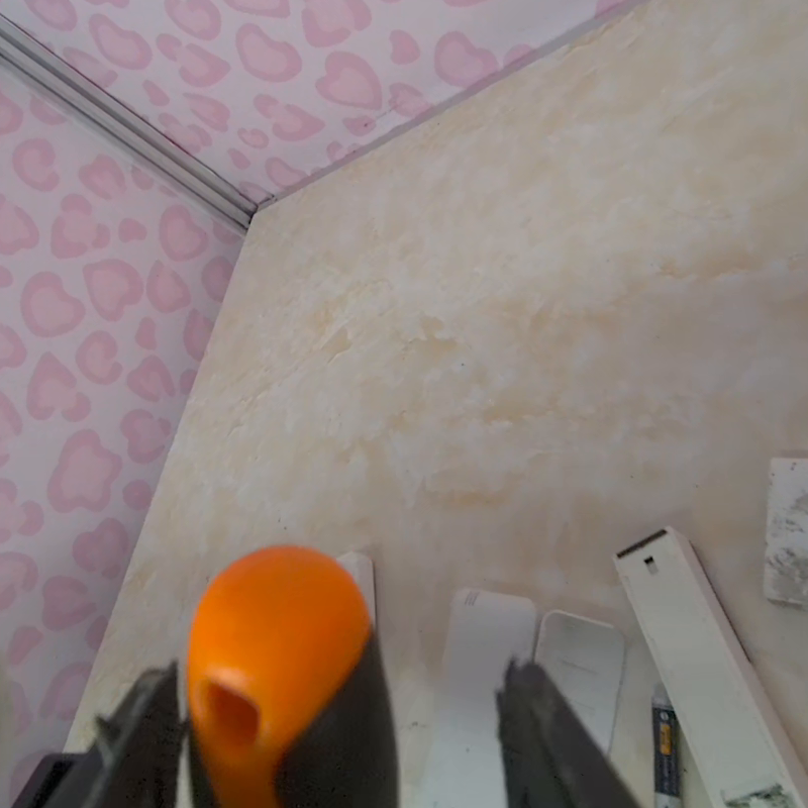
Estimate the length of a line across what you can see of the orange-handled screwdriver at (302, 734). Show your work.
Real size ~ 2.4 cm
Edge pixels: (190, 742), (394, 729)
Size in the image = sqrt((394 - 190)**2 + (742 - 729)**2) = 204 px
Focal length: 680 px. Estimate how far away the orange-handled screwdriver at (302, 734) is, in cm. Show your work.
Distance = focal length * real size / size in the image = 680 * 2.4 / 204 = 8.0 cm
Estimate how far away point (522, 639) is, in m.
0.331
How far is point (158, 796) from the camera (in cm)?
8.5
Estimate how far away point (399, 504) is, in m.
0.457
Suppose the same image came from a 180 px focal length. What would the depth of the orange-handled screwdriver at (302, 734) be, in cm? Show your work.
Distance = focal length * real size / size in the image = 180 * 2.4 / 204 = 2.1 cm
